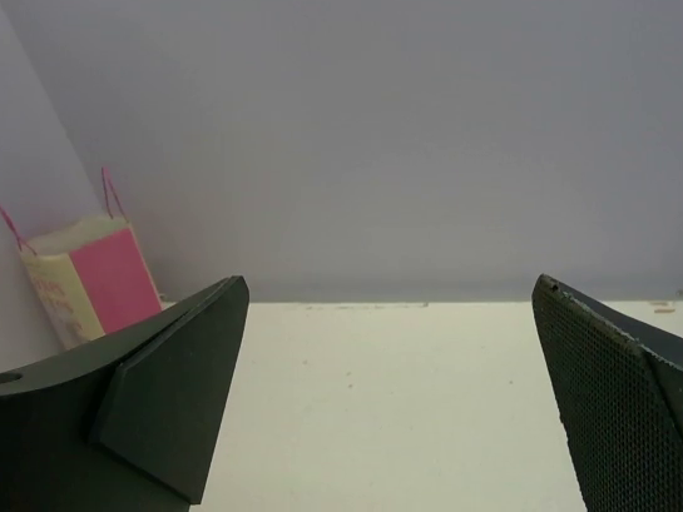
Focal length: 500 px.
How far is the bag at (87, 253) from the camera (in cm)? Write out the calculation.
Physical size ≈ 19.6 cm
Edge pixels: (30, 279), (133, 233)
Size in the image = √((133 − 30)² + (279 − 233)²) = 113 px
Depth = focal length × physical size ÷ size in the image = 500 × 19.6 ÷ 113 = 86.7 cm
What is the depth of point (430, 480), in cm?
61.2
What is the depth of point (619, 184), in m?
0.774
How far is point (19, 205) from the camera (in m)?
0.889
